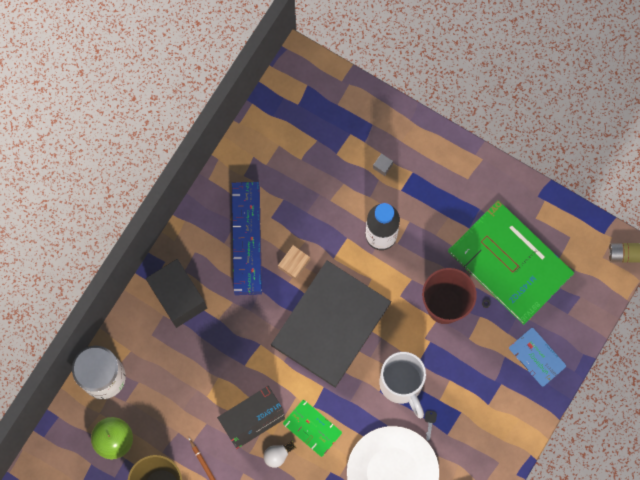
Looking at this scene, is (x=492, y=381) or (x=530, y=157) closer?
(x=492, y=381)

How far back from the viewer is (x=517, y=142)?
3661 millimetres

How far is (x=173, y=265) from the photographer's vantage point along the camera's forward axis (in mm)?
2761

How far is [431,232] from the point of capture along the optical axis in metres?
2.844

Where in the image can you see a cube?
(383, 164)

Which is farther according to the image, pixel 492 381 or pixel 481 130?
pixel 481 130

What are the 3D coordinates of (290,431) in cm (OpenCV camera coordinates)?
(-4.9, 31.6, 277.5)

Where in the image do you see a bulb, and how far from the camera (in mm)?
(277, 454), 2733 mm

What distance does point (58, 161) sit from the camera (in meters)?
3.658

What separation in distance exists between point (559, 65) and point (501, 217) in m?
0.955

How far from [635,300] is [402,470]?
101.9cm

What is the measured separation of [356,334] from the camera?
278.7 cm

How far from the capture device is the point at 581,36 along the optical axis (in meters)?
3.711

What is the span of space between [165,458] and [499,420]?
0.555 m

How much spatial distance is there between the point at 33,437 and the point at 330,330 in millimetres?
520

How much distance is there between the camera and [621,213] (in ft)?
11.899

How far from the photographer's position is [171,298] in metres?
2.750

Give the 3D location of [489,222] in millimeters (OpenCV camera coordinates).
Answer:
(285, -29, 2832)
